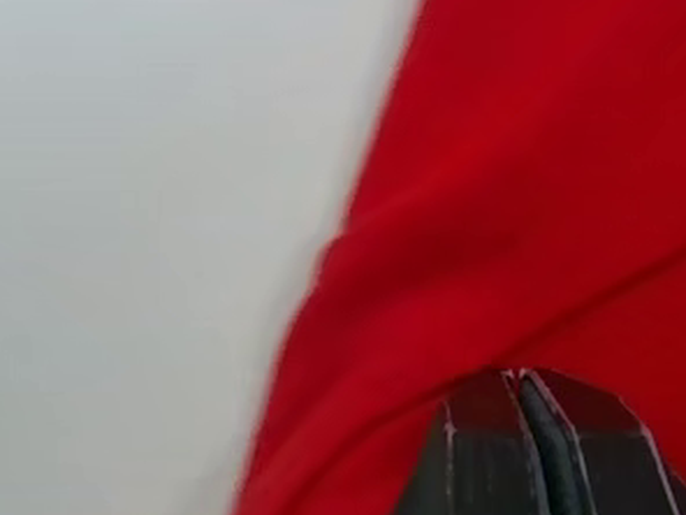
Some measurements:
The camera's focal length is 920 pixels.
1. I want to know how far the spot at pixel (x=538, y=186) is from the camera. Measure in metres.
around 0.103 meters
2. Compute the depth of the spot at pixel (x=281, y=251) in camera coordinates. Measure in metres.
around 0.106 meters
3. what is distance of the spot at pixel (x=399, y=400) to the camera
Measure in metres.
around 0.094 meters
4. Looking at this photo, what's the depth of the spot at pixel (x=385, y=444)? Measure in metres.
around 0.091 meters
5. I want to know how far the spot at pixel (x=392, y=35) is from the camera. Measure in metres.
around 0.118 meters
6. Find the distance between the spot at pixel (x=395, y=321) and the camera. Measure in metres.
around 0.099 meters
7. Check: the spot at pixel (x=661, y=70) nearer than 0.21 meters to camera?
yes
